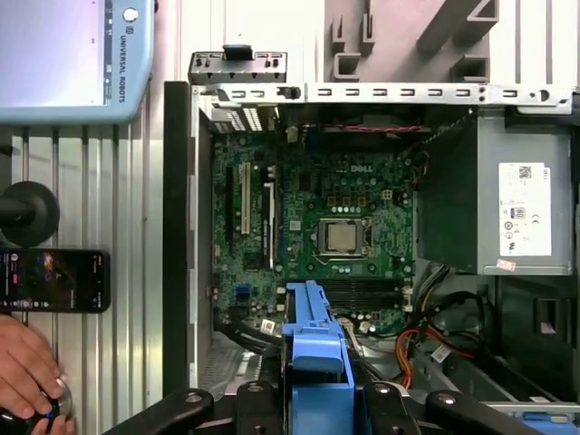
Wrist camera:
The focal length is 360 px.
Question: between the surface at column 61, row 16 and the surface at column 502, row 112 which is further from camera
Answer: surface at column 61, row 16

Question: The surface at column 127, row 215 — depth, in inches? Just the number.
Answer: 18.0

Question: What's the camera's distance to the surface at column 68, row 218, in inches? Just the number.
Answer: 18.0

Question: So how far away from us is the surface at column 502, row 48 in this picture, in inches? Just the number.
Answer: 17.9

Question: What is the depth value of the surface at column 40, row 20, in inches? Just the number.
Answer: 16.9

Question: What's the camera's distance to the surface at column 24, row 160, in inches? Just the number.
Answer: 18.1

